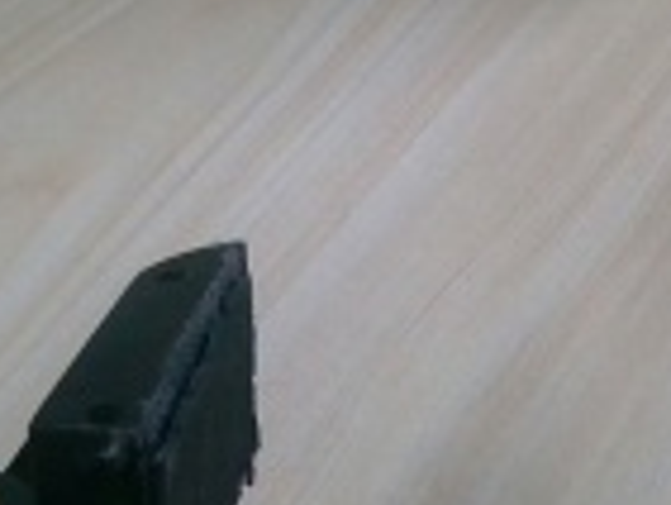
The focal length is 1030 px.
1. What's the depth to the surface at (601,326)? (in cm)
About 19.7 centimetres.
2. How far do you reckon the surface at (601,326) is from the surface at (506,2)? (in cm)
About 9.4 centimetres.
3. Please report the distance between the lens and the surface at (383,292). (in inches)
About 7.8 inches.
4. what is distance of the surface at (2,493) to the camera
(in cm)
About 7.1 centimetres.
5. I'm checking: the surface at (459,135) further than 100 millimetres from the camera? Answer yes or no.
Yes.
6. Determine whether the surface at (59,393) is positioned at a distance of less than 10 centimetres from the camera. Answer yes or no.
Yes.
